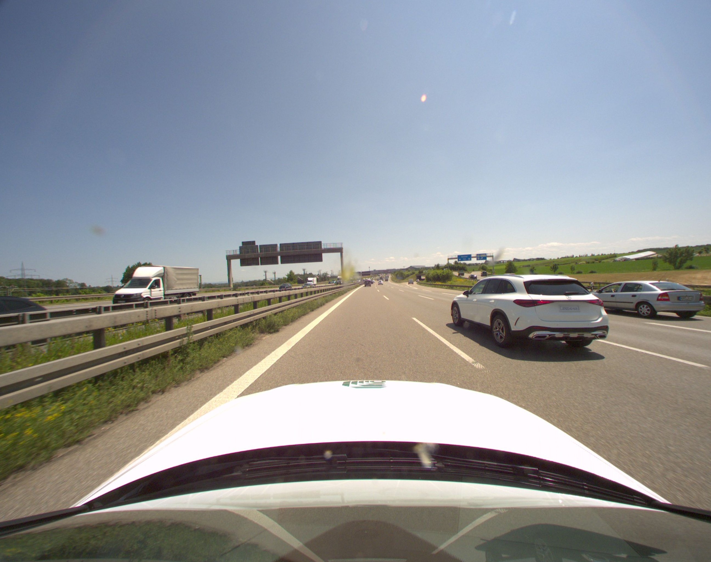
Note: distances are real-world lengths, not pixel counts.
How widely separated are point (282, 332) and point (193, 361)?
3.63 metres

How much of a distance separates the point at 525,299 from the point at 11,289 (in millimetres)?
79352

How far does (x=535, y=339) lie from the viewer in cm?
478

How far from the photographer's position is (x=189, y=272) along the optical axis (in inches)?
956

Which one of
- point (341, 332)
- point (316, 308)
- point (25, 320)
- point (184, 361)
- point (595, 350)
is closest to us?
point (595, 350)

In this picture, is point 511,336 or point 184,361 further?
point 511,336

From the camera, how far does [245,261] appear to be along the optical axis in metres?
56.9

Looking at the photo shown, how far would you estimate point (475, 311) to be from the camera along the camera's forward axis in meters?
7.25

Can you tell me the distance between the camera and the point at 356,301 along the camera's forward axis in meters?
21.5

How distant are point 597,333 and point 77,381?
6897 millimetres

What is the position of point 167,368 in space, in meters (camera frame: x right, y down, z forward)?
(-3.15, 1.44, 4.35)

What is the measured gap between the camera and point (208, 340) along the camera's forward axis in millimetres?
5855

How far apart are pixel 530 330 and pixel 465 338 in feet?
7.73

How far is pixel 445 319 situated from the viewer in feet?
34.6

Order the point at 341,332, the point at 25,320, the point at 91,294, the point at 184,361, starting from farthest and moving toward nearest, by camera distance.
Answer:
the point at 91,294
the point at 341,332
the point at 25,320
the point at 184,361

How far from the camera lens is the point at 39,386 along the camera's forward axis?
2730 millimetres

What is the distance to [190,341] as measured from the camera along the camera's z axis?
4855 millimetres

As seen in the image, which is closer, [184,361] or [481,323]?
[184,361]

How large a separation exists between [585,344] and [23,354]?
7.98 meters

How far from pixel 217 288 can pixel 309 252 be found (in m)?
18.3

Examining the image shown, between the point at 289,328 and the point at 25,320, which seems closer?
the point at 25,320

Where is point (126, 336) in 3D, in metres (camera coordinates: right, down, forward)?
(-5.68, 1.36, 6.46)

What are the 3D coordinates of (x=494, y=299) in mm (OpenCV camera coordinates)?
(3223, 483, 6405)
